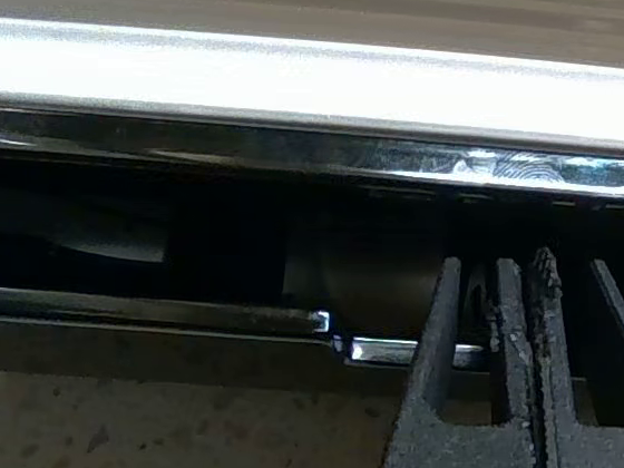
<question>closer one? the spot at pixel x=183, y=416 / the spot at pixel x=612, y=108</question>
<answer>the spot at pixel x=612, y=108</answer>
<question>Which is closer: the spot at pixel x=22, y=142, the spot at pixel x=94, y=362?</question>
<answer>the spot at pixel x=22, y=142</answer>
<question>Give the 3D distance separating the spot at pixel x=224, y=52 and the spot at pixel x=33, y=93.</question>
<answer>1.0 inches</answer>
<question>camera to the spot at pixel x=33, y=93 distance pls</question>
<answer>4.0 inches</answer>
<question>Judging from the image, how far is the spot at pixel x=22, y=142 from the spot at pixel x=183, y=416?</question>
<answer>2.7 inches</answer>
<question>Depth reading at the spot at pixel x=224, y=52?</question>
<answer>4.1 inches</answer>
<question>How far from the camera would you say the spot at pixel x=352, y=17 is?</question>
<answer>4.1 inches</answer>
